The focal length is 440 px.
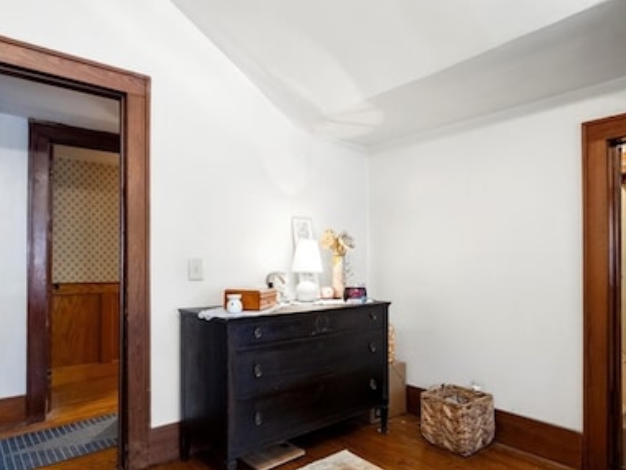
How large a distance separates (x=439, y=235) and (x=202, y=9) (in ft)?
6.81

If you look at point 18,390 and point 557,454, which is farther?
point 18,390

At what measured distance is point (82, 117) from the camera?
3.40 meters

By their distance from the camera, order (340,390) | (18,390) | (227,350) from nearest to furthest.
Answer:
(227,350)
(340,390)
(18,390)

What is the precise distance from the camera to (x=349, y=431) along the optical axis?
9.50ft

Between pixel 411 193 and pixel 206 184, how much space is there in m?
1.54

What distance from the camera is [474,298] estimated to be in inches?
113

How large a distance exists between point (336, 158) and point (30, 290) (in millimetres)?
2476

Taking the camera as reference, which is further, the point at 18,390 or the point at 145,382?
the point at 18,390

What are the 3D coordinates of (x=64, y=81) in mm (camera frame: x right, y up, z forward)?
(-1267, 778, 2397)

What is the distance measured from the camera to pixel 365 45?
7.75ft

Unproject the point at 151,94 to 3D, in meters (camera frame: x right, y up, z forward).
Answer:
(-0.91, 0.79, 2.62)

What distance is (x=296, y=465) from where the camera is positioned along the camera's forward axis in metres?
2.42

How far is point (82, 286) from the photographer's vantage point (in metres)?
4.63

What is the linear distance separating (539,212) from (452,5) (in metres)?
1.31

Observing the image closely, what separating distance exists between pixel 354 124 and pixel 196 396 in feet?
6.81

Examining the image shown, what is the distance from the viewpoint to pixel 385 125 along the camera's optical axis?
3165 mm

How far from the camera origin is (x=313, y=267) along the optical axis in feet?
9.60

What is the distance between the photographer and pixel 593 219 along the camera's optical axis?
2312 millimetres

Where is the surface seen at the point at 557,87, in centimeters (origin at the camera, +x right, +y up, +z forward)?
(136, 81, 241)

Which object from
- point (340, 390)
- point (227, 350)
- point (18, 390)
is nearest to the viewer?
point (227, 350)

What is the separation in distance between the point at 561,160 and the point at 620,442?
1652 mm

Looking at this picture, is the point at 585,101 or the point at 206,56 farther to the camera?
the point at 206,56
